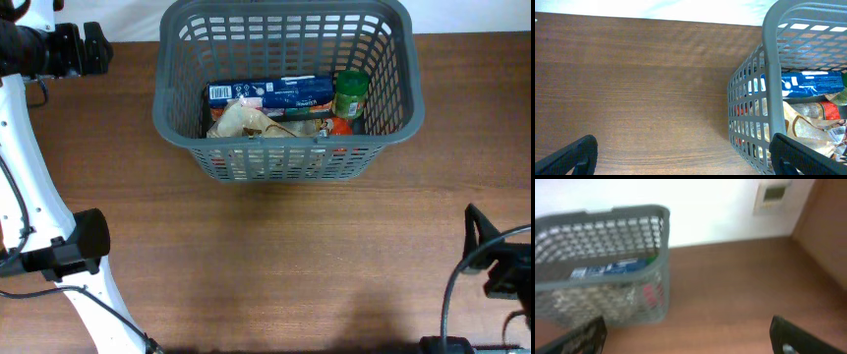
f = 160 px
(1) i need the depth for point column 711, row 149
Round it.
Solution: Roughly 0.43 m.
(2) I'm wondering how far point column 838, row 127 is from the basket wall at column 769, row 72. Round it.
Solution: Roughly 0.34 m.
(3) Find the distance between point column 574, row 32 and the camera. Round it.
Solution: Roughly 0.45 m.
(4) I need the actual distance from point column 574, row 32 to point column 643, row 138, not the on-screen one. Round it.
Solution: Roughly 0.36 m.
